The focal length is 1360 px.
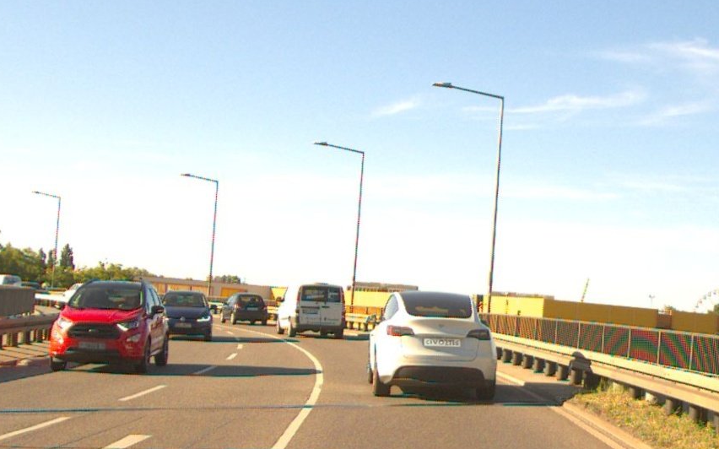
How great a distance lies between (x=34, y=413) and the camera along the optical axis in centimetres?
1722

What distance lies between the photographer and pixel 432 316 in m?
20.3

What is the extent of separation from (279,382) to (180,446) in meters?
9.79

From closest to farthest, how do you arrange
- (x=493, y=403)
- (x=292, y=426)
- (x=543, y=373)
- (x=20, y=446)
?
(x=20, y=446) < (x=292, y=426) < (x=493, y=403) < (x=543, y=373)

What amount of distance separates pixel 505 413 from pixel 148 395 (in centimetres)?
541

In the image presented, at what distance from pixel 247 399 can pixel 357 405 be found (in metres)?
1.73

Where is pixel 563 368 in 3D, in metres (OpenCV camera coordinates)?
(3.92, 2.63, 25.90)

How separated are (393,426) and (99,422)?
11.4 feet

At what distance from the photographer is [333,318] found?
47.0 meters

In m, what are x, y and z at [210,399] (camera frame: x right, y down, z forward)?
(-2.16, 2.43, 19.97)

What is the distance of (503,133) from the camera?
49.3 meters

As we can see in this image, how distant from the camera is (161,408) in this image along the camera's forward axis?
18265mm

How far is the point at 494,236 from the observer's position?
4898cm

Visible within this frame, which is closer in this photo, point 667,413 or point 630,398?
point 667,413

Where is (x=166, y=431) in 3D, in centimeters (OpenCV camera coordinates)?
(-217, 223, 1550)

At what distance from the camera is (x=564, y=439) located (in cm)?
1525

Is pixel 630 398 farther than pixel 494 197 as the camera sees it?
No

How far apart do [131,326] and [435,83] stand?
82.2 feet

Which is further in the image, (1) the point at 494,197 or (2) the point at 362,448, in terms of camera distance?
(1) the point at 494,197

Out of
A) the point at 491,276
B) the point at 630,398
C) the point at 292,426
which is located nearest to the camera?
the point at 292,426

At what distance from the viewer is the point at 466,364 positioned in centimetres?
2015

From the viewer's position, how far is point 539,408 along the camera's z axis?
19674mm

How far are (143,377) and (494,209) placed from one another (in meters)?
26.3
